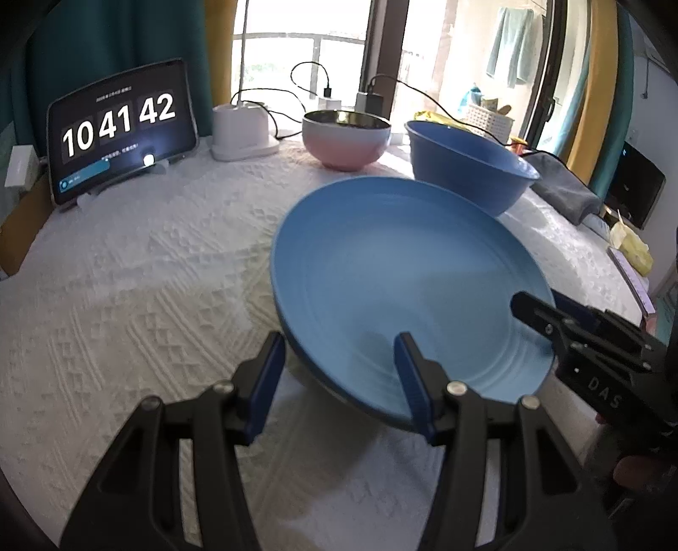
### What is the distance between the camera and the pink bowl at <345, 138>, in inches? A rough figure will do.
around 10 inches

### For the spot at <497, 94> and the spot at <148, 210>, how much farther from the camera is the first, in inches? A rough figure will do.
around 53 inches

### What's the depth of the spot at <304, 247> in this frame, in inches? A rough figure will do.
around 7 inches

